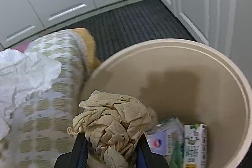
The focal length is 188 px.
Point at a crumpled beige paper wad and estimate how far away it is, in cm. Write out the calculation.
Position in the image: (114, 119)
Edges: (101, 162), (121, 94)
Span in pixels = √((121 - 101)² + (162 - 94)²) = 71 px
Real span ≈ 4.5 cm
Depth = focal length × real span / span in pixels = 188 × 4.5 / 71 = 11.9 cm
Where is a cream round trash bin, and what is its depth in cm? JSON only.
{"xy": [227, 70], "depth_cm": 26.0}
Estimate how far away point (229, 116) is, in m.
0.286
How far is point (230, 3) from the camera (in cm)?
46.6
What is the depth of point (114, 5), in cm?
142.6
